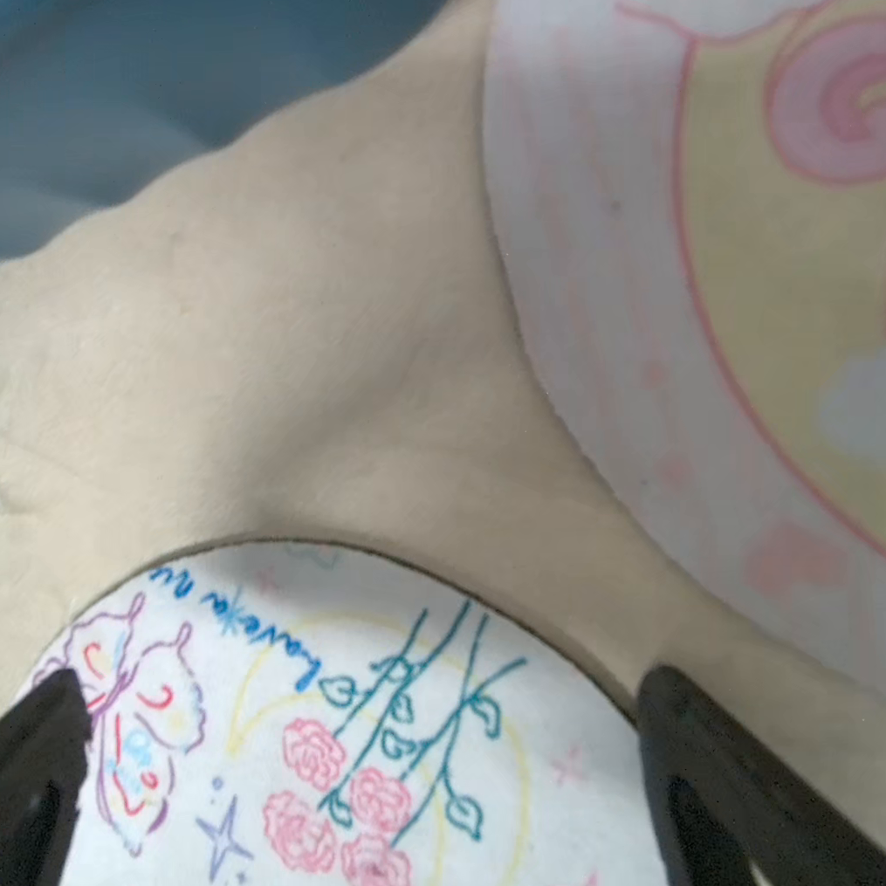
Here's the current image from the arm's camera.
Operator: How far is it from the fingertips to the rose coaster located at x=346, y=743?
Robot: About 2.3 cm
